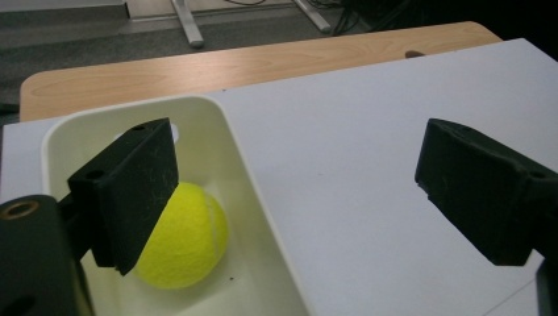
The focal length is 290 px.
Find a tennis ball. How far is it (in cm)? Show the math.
Location: (183, 252)
Opposite edges: (165, 287), (210, 196)
Apparent size = sqrt((210 - 165)^2 + (287 - 196)^2) = 102 px
Actual size ≈ 6.2 cm
Distance = focal length * actual size / apparent size = 290 * 6.2 / 102 = 17.6 cm
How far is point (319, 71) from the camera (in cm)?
41.5
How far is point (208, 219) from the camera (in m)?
0.183
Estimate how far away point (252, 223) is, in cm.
16.6
